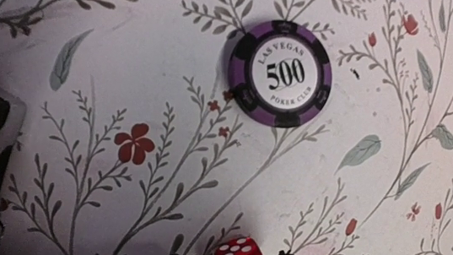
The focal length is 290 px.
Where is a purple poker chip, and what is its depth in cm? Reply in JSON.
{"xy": [279, 67], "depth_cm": 10.1}
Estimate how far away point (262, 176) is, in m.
0.11
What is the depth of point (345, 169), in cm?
11.6
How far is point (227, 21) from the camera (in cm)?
10.3
